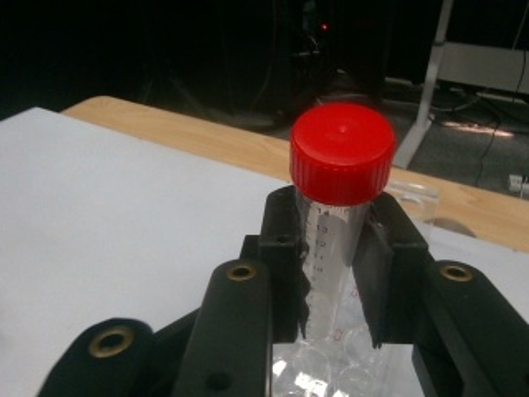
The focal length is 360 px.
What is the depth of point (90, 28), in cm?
121.6
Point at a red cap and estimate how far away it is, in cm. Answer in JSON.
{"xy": [343, 136], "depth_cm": 5.9}
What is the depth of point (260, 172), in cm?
39.9
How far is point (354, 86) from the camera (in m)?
2.015
